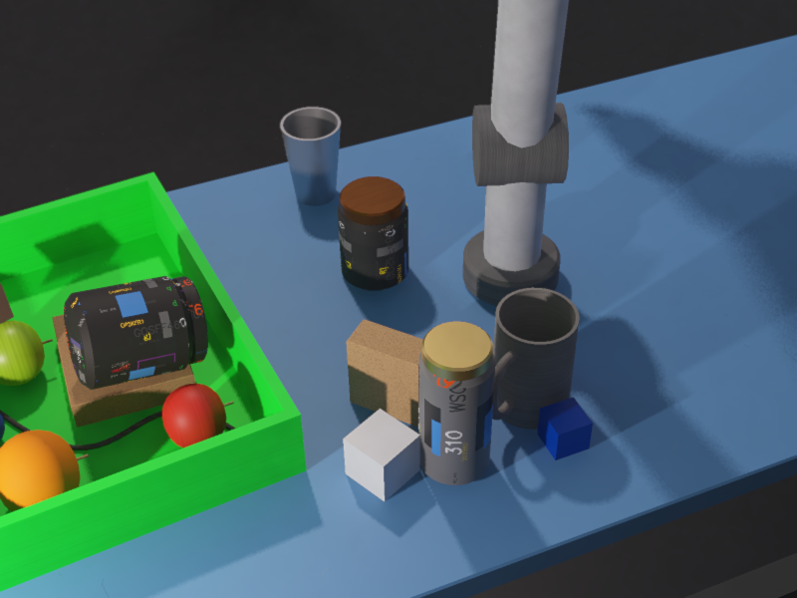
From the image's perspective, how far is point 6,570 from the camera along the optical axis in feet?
3.14

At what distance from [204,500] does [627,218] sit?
587 mm

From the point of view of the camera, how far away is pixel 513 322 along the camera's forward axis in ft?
3.59

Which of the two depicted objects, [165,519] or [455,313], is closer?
[165,519]

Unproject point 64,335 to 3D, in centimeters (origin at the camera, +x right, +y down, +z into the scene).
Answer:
(-32.7, 3.6, 115.0)

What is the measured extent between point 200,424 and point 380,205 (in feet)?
0.96

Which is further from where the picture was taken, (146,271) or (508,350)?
(146,271)

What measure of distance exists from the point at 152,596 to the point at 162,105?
2.13m

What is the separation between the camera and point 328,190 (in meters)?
1.34

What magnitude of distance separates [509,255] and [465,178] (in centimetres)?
21.7

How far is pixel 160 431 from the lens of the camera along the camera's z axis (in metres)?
1.09

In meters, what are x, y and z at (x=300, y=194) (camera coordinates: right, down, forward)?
(-0.112, -0.119, 1.346)

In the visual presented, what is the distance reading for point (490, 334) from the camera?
1.19m

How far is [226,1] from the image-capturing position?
332.6cm

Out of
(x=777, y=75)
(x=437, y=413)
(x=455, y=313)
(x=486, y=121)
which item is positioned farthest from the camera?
(x=777, y=75)

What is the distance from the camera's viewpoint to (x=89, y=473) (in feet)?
3.47

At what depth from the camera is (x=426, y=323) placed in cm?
120.2

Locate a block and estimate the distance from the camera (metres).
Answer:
(564,429), 1.047 metres

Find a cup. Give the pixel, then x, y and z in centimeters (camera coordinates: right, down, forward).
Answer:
(312, 153), at (-9.5, -15.9, 129.3)
